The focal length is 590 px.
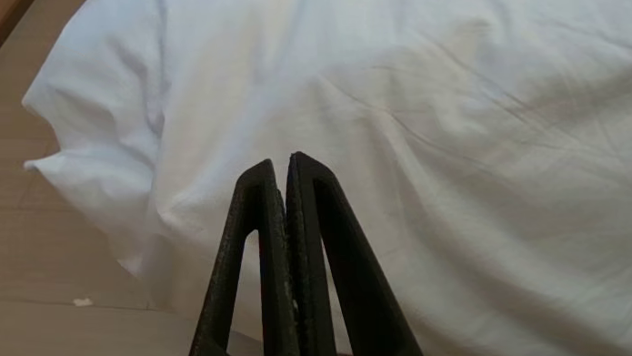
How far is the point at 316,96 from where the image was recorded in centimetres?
37.7

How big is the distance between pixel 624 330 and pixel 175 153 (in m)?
0.329

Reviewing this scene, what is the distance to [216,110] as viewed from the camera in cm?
39.9

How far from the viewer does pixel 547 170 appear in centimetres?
38.3

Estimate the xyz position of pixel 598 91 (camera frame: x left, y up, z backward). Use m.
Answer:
(-0.148, 0.045, -0.341)

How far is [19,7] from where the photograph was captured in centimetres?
149.6

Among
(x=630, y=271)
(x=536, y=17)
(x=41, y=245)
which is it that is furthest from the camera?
(x=41, y=245)

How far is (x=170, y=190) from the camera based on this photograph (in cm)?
39.1

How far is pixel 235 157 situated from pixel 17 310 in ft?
2.209

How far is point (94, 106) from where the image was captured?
1.449 feet

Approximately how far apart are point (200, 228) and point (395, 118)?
14.5cm

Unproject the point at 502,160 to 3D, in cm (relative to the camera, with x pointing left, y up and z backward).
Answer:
(-11.2, 1.0, -38.5)

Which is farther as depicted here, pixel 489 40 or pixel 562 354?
pixel 562 354

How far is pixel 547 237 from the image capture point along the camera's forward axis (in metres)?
0.408

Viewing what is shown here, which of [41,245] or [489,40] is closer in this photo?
[489,40]

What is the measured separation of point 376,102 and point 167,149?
0.139m

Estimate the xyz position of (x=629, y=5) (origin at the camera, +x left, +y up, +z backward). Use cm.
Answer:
(-15.7, 8.7, -33.0)

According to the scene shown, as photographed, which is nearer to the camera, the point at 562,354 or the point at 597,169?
the point at 597,169

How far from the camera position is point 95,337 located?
0.844m

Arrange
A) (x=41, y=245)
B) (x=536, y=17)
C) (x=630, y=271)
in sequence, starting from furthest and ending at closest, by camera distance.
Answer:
(x=41, y=245) → (x=630, y=271) → (x=536, y=17)

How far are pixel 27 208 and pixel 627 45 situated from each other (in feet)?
3.186

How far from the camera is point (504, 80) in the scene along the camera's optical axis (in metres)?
0.359

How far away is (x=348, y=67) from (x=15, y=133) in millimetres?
1013
